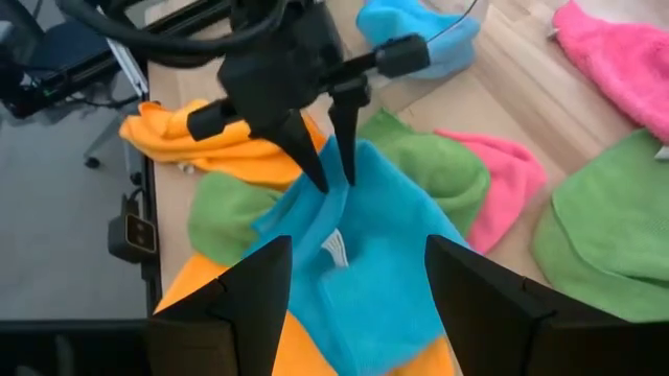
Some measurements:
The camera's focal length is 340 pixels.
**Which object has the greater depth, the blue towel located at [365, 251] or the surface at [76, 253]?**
surface at [76, 253]

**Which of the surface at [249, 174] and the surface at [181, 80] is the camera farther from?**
surface at [181, 80]

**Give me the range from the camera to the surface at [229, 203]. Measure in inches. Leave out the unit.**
14.0

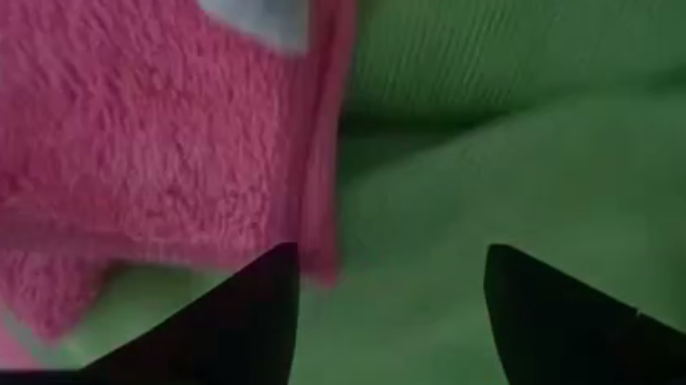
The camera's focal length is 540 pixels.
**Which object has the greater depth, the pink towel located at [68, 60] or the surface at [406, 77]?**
pink towel located at [68, 60]

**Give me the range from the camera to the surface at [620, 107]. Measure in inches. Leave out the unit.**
4.7

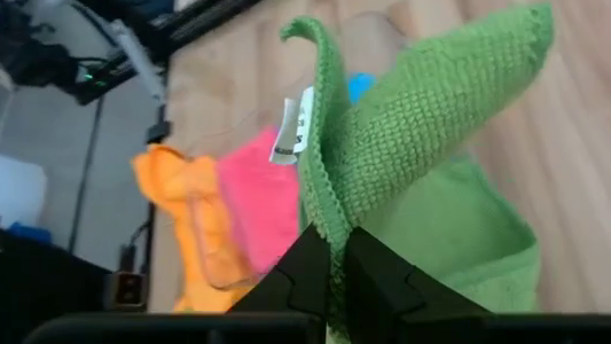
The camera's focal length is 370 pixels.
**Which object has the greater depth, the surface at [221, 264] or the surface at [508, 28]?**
surface at [221, 264]

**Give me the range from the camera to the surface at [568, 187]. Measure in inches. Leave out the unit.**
11.8

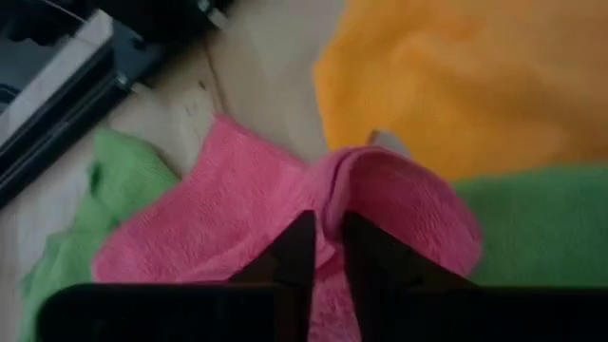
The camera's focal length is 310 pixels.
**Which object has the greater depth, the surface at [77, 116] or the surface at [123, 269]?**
surface at [77, 116]

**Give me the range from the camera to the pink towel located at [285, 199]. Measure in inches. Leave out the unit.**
7.2

